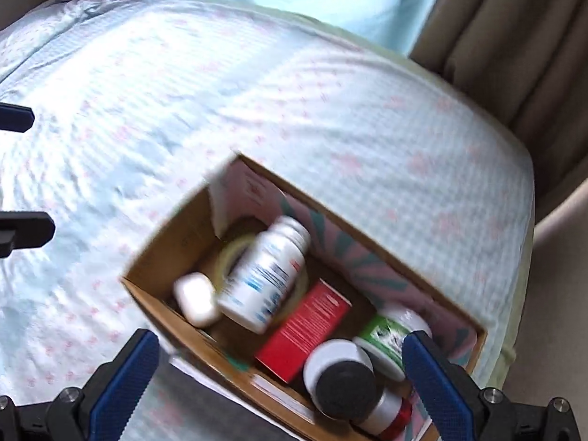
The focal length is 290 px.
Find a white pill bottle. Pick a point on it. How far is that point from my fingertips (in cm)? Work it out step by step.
Where the fingertips would meet: at (278, 325), depth ≈ 12.9 cm
White pill bottle: at (263, 275), depth ≈ 24.8 cm
Forward = object depth − fingertip depth = 24.8 − 12.9 = 11.9 cm
Right of the fingertips ≈ -1.2 cm
Down from the fingertips ≈ -1.1 cm
Total distance = √(forward² + right² + down²) = √(11.9² + (-1.2)² + (-1.1)²) = 12.0 cm
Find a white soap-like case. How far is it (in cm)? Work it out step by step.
Position in the image: (196, 297)
Edge pixels: (180, 309), (215, 290)
Apparent size = √((215 − 180)² + (309 − 290)²) = 40 px
Physical size ≈ 4.3 cm
Depth = focal length × physical size ÷ apparent size = 290 × 4.3 ÷ 40 = 31.2 cm
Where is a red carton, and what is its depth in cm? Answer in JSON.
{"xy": [301, 339], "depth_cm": 27.3}
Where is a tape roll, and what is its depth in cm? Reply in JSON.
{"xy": [230, 254], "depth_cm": 29.9}
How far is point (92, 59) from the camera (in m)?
0.507
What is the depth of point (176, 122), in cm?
41.4
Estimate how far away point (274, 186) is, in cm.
28.0
